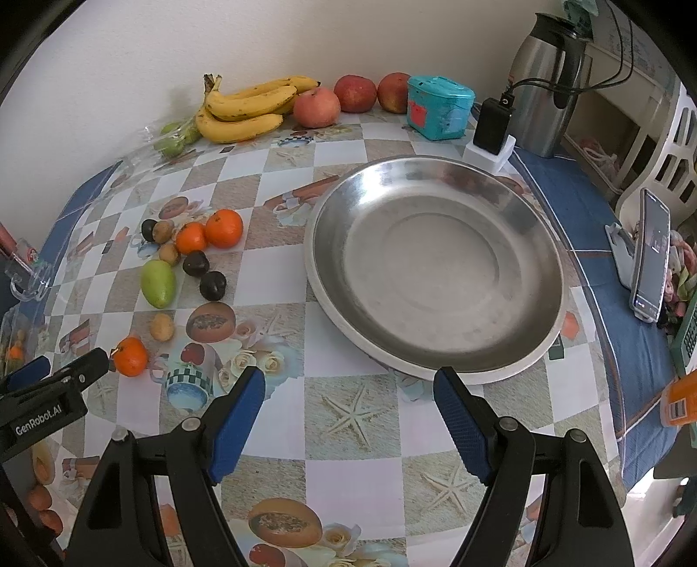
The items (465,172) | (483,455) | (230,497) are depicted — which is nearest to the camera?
(483,455)

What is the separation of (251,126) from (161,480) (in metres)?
0.460

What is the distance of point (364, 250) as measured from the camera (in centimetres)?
23.5

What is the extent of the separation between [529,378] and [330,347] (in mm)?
165

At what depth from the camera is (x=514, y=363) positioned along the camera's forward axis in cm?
14.9

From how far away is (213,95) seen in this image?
310 mm

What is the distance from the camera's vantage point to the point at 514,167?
297 mm

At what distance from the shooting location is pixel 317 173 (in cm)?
29.1

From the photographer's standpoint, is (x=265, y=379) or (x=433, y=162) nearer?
(x=265, y=379)

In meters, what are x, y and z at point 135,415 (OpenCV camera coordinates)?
(-0.196, 0.107, 0.172)

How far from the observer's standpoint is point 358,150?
30.9cm

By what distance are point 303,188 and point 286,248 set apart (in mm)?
86

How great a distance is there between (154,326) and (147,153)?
41.6cm

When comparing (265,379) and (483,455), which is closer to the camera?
(483,455)

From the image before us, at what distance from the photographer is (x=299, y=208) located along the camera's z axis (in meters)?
0.266

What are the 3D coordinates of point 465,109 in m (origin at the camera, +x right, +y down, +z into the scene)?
(0.166, -0.266, 0.276)

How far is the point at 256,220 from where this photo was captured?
26.4 cm

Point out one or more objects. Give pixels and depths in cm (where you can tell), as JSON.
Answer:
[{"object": "checked tablecloth", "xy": [349, 349]}, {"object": "empty steel plate", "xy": [436, 271], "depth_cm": 22.4}]
